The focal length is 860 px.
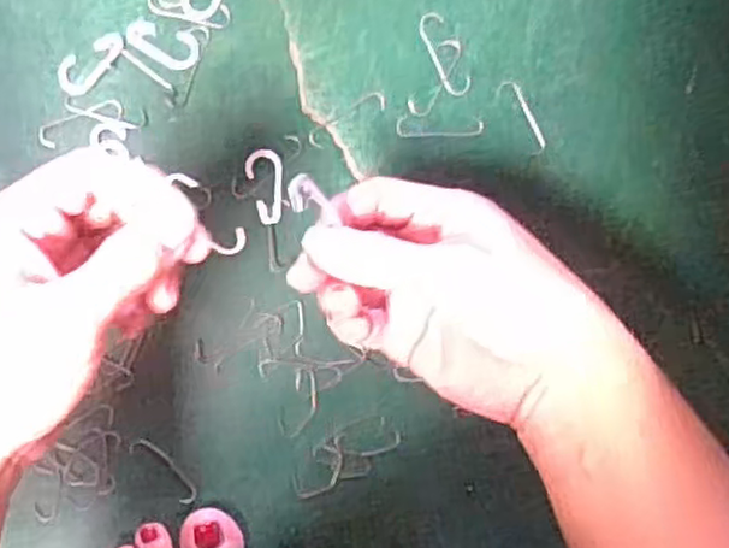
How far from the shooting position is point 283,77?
1.405ft

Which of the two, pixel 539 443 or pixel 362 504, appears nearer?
pixel 539 443

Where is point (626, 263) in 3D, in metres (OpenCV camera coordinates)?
(0.132, -0.006, 0.463)

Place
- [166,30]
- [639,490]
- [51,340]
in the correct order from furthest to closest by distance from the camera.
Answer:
[166,30] > [639,490] > [51,340]

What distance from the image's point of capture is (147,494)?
0.43m

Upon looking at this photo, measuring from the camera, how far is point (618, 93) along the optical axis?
17.72 inches

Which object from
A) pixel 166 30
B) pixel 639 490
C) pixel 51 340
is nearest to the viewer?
pixel 51 340

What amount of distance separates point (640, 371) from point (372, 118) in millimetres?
189

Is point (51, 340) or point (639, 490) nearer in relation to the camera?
point (51, 340)

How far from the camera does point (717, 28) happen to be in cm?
43.9

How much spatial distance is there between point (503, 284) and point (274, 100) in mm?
166

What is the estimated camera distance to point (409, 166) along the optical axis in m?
0.44

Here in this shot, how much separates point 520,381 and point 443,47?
0.19 meters

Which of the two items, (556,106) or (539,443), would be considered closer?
(539,443)

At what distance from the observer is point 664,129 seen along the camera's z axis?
455 mm

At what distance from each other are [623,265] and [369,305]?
166 mm

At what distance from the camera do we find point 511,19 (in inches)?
17.41

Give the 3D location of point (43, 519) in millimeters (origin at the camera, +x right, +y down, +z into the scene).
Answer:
(-165, 127, 431)

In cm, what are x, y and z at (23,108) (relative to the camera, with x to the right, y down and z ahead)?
(-17.0, -8.2, 40.9)

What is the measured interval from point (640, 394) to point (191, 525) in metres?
0.23

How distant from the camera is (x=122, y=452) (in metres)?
0.43

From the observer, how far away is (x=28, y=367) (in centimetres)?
26.2

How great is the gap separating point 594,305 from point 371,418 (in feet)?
0.52
